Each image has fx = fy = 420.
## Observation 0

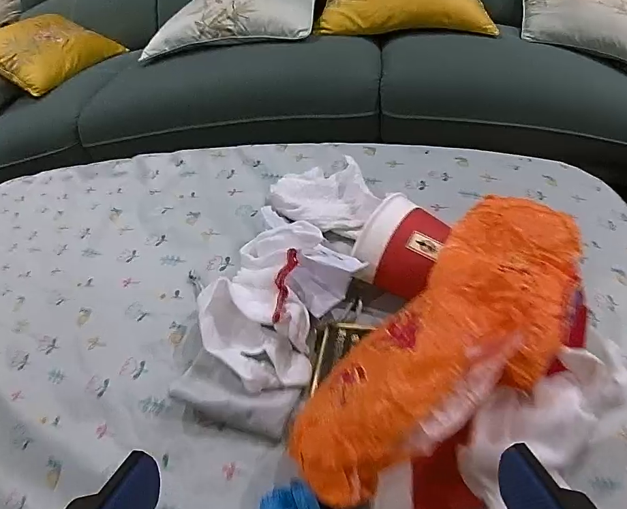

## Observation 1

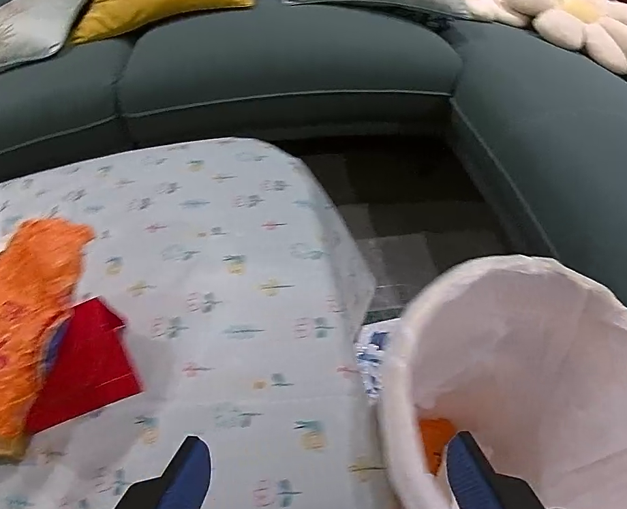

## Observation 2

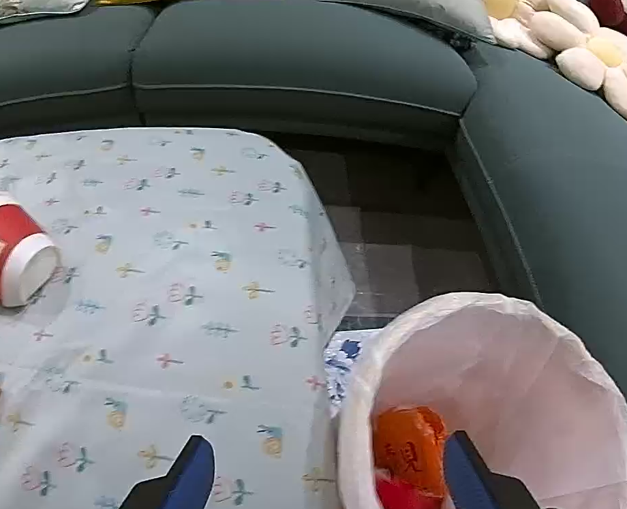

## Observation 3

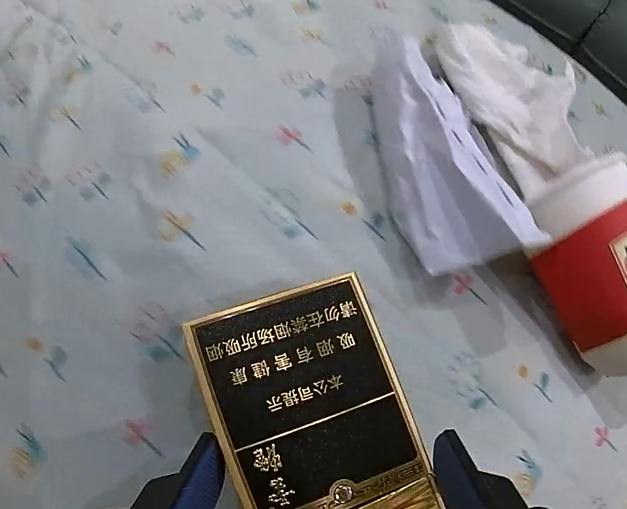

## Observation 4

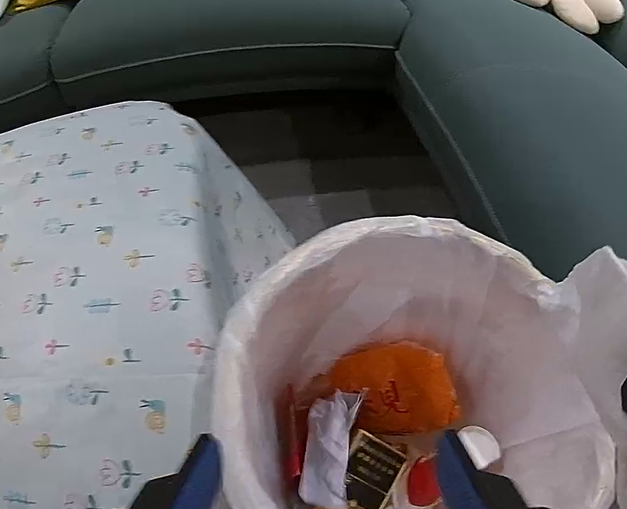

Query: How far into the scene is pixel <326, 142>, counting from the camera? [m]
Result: approx. 1.039 m
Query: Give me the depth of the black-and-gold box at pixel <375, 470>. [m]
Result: approx. 0.318 m
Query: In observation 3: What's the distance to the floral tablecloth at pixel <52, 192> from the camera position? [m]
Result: approx. 0.160 m
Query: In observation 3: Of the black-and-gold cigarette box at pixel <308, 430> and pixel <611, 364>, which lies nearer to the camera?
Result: the black-and-gold cigarette box at pixel <308, 430>
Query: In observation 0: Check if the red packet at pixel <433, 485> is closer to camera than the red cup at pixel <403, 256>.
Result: yep
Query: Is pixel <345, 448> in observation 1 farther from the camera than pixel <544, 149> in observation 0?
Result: nope
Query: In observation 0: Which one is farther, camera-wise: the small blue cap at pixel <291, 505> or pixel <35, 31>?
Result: pixel <35, 31>
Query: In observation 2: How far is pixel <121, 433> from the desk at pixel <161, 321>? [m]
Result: approx. 0.080 m
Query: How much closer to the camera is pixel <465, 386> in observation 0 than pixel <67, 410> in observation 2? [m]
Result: 0.060 m
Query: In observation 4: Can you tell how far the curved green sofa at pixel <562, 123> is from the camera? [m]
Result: approx. 0.532 m
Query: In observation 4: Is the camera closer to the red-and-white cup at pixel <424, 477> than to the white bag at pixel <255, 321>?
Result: nope
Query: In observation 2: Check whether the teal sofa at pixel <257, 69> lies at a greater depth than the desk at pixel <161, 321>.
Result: yep
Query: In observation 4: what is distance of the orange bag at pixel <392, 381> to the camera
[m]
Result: approx. 0.370 m
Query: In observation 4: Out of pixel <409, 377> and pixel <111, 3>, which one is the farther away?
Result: pixel <111, 3>
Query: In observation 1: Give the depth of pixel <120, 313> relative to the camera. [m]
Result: approx. 0.272 m
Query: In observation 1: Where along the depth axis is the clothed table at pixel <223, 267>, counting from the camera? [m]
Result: approx. 0.302 m
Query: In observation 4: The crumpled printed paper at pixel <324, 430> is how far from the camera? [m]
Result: approx. 0.326 m
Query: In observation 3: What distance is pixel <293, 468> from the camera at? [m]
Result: approx. 0.103 m
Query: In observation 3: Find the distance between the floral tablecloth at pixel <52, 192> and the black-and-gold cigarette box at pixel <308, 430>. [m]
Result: approx. 0.148 m
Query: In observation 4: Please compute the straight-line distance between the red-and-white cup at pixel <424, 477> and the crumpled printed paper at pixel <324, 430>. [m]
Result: approx. 0.096 m
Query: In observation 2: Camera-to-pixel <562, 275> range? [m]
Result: approx. 0.524 m
